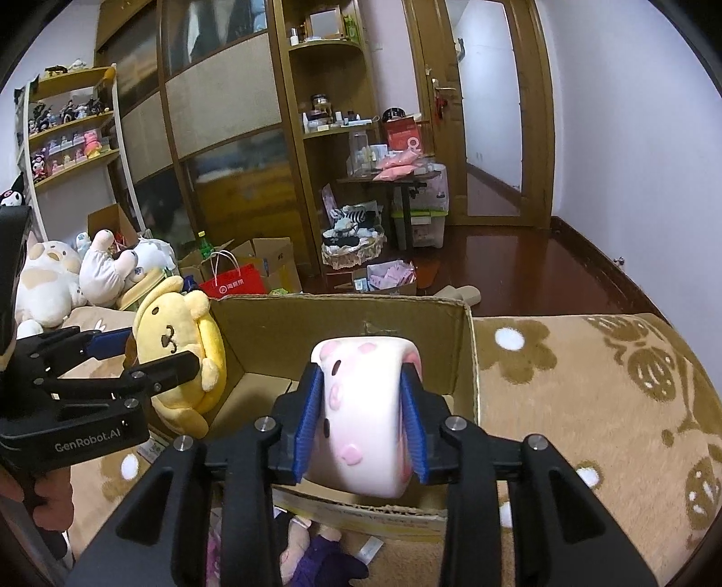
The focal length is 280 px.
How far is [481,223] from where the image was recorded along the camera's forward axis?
1.724m

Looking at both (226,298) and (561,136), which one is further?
(561,136)

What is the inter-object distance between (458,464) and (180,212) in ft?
6.063

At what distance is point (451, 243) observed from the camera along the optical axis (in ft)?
5.175

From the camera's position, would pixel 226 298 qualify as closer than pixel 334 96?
Yes

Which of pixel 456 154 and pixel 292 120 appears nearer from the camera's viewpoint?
pixel 292 120

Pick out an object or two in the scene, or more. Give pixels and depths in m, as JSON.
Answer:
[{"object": "cardboard box", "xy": [342, 325], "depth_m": 0.226}]

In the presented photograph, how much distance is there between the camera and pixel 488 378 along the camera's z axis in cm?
24.9

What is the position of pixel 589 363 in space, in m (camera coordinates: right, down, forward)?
(0.254, 0.070, 0.223)

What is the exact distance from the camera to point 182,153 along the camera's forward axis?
1.085 meters

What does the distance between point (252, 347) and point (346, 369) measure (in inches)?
7.82

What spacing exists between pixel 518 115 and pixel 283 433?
2005 mm

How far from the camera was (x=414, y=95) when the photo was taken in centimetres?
130.9

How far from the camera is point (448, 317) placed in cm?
19.4

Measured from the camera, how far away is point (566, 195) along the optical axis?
4.557ft

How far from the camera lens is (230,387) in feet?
0.930

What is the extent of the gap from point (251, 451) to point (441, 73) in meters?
1.871

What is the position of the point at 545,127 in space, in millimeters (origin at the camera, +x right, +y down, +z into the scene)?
(1208, -1122, 1241)
